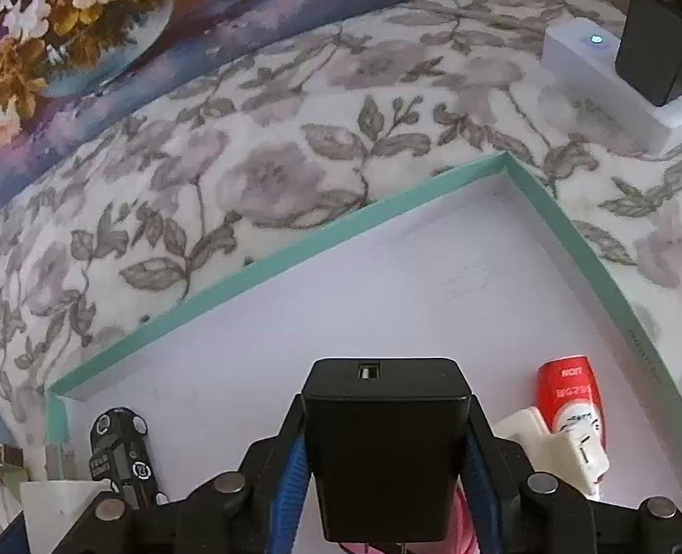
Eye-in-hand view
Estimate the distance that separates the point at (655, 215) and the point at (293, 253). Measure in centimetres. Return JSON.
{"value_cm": 19.6}
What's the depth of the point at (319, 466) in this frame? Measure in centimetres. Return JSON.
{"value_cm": 9.9}
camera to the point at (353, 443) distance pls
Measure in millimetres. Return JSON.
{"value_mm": 97}
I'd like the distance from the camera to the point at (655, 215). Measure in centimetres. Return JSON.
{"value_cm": 17.6}
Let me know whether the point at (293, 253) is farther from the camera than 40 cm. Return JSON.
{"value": false}
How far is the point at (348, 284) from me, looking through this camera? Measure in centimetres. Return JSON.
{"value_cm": 20.2}
